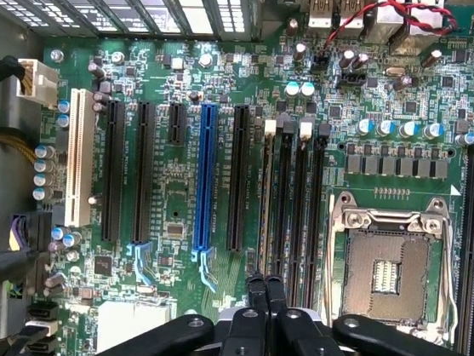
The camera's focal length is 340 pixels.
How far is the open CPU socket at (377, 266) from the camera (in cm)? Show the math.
Actual size: about 7.5 cm
Edge pixels: (327, 263), (450, 271)
Size in the image = sqrt((450 - 327)^2 + (271 - 263)^2) = 123 px
Distance = focal length * actual size / size in the image = 340 * 7.5 / 123 = 20.7 cm
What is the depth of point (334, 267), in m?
0.21
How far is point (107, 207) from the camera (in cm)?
21.3
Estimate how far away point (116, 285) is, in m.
0.22
